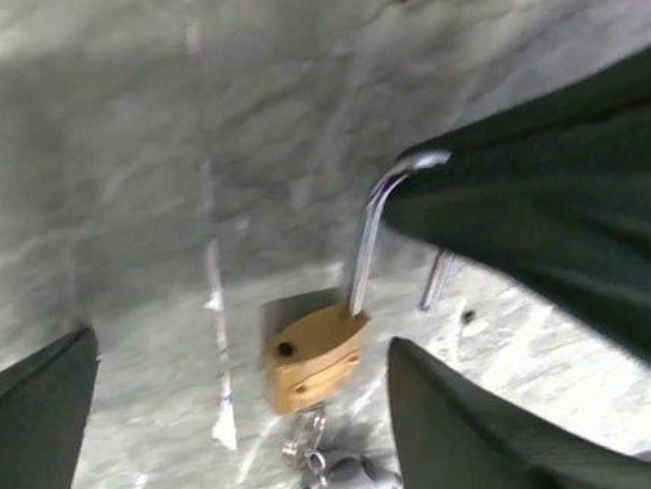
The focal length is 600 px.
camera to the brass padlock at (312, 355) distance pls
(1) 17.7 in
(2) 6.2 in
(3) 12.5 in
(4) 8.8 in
2
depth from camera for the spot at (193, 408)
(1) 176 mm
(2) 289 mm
1
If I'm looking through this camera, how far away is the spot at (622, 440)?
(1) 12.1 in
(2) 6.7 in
1
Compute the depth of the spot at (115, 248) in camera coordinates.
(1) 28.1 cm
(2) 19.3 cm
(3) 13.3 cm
3
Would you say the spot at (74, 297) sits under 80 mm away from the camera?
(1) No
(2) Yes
1
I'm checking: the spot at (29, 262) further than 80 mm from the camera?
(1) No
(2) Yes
2
